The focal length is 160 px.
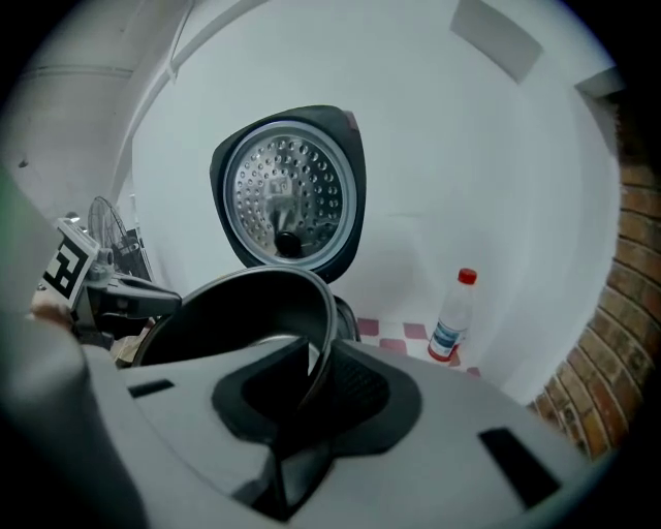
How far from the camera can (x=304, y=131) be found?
0.531ft

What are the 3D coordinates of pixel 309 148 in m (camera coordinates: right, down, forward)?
(-0.019, -0.152, 0.176)

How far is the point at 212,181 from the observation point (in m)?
0.220

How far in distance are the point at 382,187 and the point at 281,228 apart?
249 mm

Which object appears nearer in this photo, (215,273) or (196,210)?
(196,210)

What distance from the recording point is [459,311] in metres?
0.217

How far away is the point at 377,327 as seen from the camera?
0.419 meters

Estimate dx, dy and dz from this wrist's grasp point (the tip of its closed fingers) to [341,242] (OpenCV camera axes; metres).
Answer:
(0.032, -0.084, 0.114)

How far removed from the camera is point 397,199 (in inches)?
12.78

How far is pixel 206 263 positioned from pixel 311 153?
0.727 m

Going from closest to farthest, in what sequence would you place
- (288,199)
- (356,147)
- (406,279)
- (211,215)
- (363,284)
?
1. (356,147)
2. (288,199)
3. (406,279)
4. (363,284)
5. (211,215)

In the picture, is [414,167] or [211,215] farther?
[211,215]

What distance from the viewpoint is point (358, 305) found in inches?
17.73

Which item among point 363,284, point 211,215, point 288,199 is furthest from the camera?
point 211,215

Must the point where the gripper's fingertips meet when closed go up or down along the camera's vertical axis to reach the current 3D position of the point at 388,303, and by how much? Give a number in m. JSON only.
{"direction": "down", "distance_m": 0.058}

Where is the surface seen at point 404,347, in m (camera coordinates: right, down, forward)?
(0.202, 0.209, 0.338)

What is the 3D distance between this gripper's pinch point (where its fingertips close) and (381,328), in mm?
374

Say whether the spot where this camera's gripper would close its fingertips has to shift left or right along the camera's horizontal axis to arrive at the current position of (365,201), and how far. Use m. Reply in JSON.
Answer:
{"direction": "right", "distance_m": 0.058}

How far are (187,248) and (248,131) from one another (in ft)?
2.572

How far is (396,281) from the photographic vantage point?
391mm

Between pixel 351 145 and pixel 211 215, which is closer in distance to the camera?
pixel 351 145

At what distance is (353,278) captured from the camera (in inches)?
16.79

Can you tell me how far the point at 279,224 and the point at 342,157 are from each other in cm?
13.9

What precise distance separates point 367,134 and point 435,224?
0.261m

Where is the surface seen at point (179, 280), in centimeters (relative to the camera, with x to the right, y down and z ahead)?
(-98.4, 11.1, 83.6)

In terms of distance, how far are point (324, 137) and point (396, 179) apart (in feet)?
0.737

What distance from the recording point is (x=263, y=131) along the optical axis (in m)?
0.172
